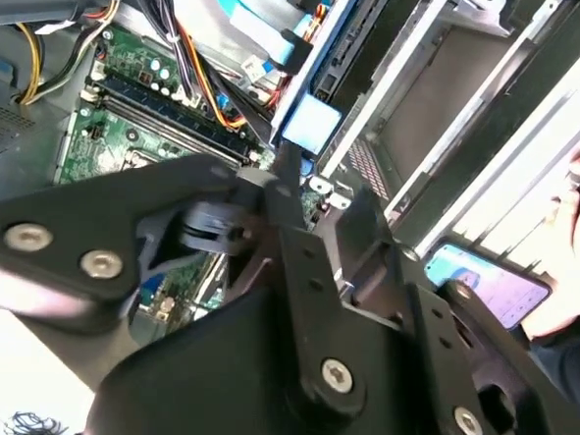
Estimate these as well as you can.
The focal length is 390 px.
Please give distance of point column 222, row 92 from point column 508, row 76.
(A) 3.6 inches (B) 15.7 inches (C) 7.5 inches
C

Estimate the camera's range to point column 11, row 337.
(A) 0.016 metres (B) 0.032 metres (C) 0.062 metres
C

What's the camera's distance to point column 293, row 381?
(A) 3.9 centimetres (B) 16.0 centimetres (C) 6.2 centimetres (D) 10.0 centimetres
C

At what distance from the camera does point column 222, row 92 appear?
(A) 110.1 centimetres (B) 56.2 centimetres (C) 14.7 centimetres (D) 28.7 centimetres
D

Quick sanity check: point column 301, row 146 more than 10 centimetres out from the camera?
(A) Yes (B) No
A

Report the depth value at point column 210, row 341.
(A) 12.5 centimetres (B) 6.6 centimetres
B

